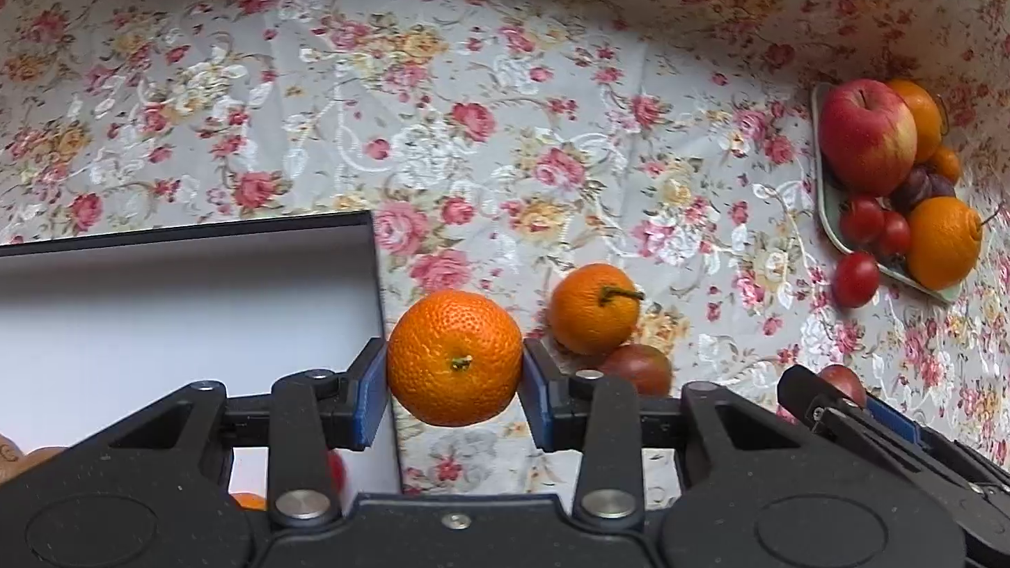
Point to a dark-rimmed white box, then give the depth in centimeters. Format: JSON
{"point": [104, 318], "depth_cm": 22.0}

How much is the width of the stemmed mandarin located at (594, 308)? Give it in centimeters. Format: JSON
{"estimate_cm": 4.5}

Do you see a pitted mandarin anywhere? Format: JSON
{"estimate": true}

